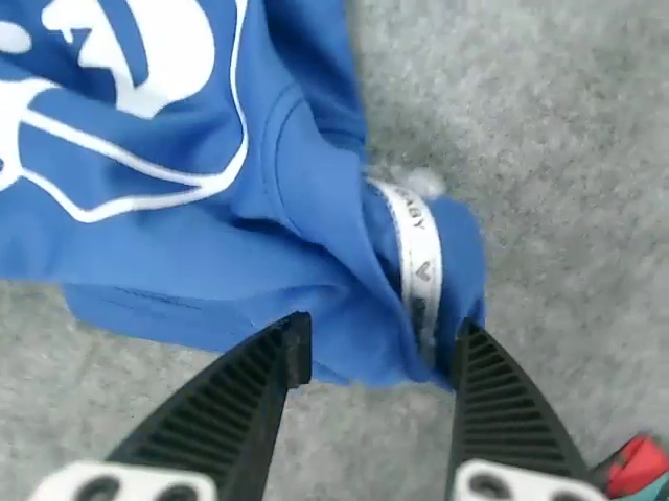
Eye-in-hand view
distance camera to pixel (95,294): 0.172m
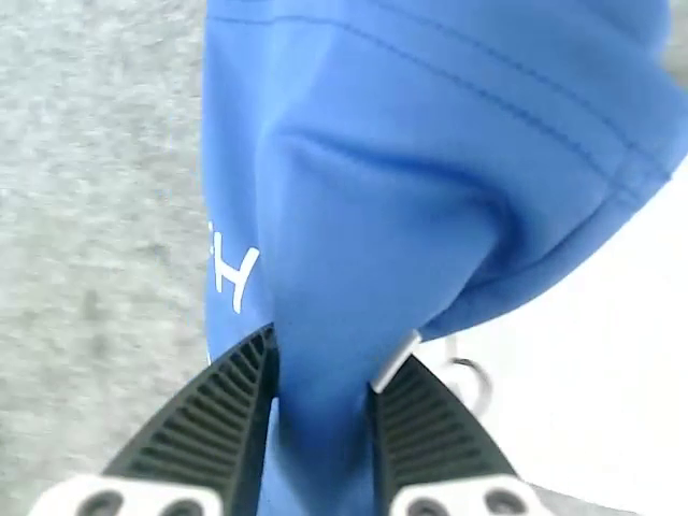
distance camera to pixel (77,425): 0.286m
